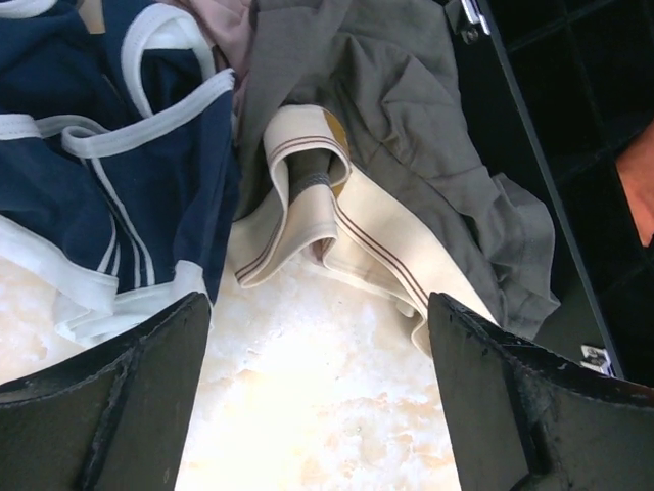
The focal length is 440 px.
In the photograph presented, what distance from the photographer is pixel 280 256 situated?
0.220 meters

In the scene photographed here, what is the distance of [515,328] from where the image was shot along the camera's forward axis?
29.6 centimetres

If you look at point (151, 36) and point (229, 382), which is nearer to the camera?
point (151, 36)

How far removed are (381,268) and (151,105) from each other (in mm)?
152

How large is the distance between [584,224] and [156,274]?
0.869 ft

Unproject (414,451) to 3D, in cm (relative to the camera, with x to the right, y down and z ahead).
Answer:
(6.0, 14.1, 30.3)

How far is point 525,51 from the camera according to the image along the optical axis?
0.916 ft

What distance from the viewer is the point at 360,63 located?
0.744ft

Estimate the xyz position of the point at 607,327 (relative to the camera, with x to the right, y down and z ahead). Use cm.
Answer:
(16.5, 4.8, 26.1)

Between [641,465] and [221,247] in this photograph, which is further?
[221,247]

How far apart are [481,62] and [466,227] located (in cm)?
8.8

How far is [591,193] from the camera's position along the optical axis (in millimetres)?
291

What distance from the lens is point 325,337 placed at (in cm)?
27.6

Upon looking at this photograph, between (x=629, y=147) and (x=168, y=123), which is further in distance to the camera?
(x=629, y=147)

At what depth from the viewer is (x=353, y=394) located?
284 millimetres

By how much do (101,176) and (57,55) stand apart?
5.2 centimetres

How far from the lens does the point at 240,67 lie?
0.213 metres

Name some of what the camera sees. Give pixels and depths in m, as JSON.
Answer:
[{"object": "tan waistband", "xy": [387, 227], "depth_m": 0.261}]
